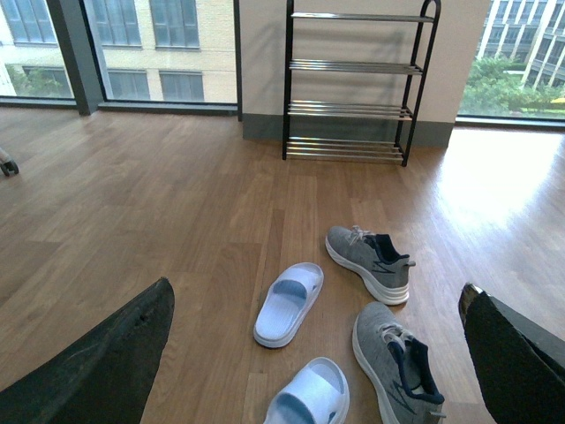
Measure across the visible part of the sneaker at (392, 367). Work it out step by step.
Actual span ≈ 10.1 cm
Edges: (369, 377), (426, 353)
Span in the image = √((426 - 369)² + (377 - 353)²) = 62 px
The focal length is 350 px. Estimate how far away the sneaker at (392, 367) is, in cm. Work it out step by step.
Depth = focal length × actual span / span in the image = 350 × 10.1 / 62 = 57.0 cm
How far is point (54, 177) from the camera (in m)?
1.255
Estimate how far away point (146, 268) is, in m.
0.843
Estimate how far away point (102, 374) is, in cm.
6.8
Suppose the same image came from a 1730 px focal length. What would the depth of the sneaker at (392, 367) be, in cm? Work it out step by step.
Depth = focal length × actual span / span in the image = 1730 × 10.1 / 62 = 281.8 cm
